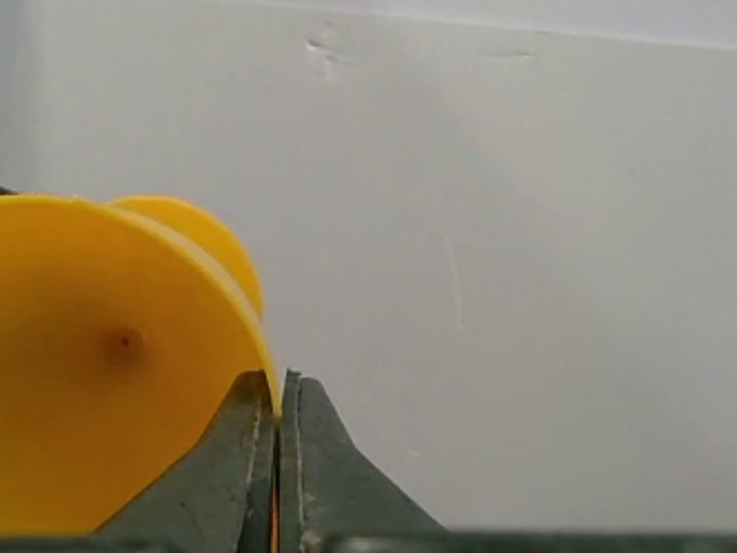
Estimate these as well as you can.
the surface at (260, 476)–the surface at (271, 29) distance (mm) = 511
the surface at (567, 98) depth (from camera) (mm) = 471
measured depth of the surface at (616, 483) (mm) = 459
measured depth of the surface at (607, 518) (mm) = 462
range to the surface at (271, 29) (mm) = 570
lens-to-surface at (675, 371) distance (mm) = 444
